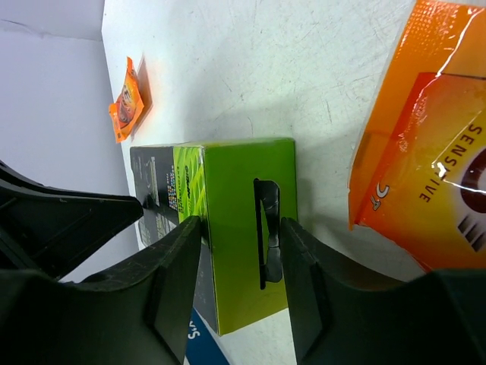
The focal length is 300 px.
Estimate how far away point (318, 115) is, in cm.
14.4
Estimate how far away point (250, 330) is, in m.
0.239
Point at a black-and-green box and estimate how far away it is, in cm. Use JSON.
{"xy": [237, 184], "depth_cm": 14.0}
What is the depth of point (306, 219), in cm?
16.2
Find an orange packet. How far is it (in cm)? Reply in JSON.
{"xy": [125, 110], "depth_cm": 45.9}
